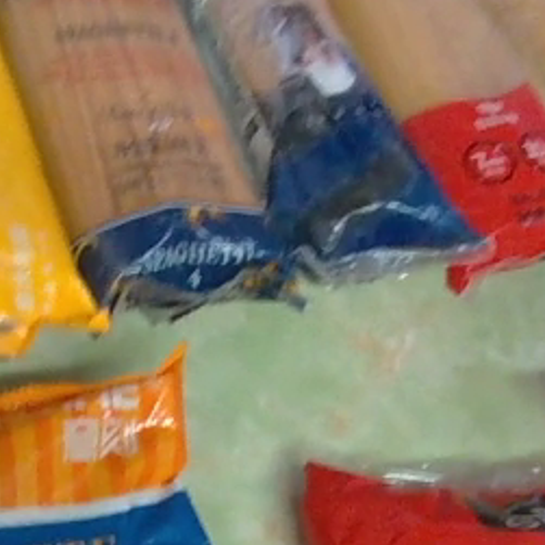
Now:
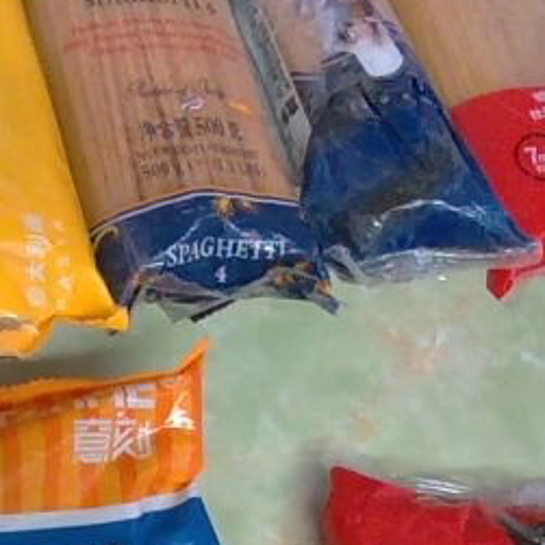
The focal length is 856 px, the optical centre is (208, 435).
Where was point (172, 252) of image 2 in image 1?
[148, 259]
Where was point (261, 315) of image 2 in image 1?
[236, 324]
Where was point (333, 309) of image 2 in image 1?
[301, 307]
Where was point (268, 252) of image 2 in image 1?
[237, 256]
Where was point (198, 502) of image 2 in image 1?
[184, 496]
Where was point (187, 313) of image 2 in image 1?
[165, 316]
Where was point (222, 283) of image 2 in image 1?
[196, 286]
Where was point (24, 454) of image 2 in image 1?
[18, 454]
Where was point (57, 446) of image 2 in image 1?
[49, 446]
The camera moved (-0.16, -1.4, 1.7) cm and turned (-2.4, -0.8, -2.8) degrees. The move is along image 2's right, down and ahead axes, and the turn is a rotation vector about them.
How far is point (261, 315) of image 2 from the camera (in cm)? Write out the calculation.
Same point in image 1: (236, 324)
Lens distortion: small
With the camera's turn undone = (236, 324) rotated by (2.4, 0.8, 2.8) degrees = (254, 289)
Disparity in y = 289 - 315 = -26 px
Pixels from centre = 289 - 435 = -146 px
Depth = (focal length * move down - pixels from centre * move ahead) / disparity = (856 * (-1.4) - (-146) * 1.7) / (-26) = (-1198.4 - (-248.2)) / (-26) = -950.2 / (-26) = 36.5 cm
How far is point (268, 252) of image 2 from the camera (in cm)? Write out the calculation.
Same point in image 1: (237, 256)
Lens distortion: small
With the camera's turn undone = (237, 256) rotated by (2.4, 0.8, 2.8) degrees = (259, 220)
Disparity in y = 220 - 252 = -32 px
Pixels from centre = 220 - 435 = -215 px
Depth = (focal length * move down - pixels from centre * move ahead) / disparity = (856 * (-1.4) - (-215) * 1.7) / (-32) = (-1198.4 - (-365.5)) / (-32) = -832.9 / (-32) = 26.0 cm
